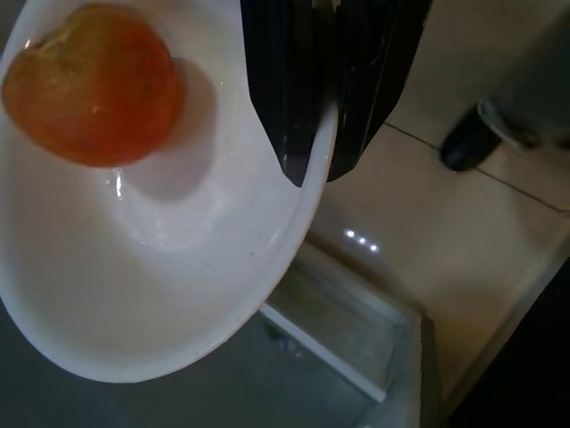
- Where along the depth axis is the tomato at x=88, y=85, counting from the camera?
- 0.107 m
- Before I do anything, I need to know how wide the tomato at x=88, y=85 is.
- 0.056 m
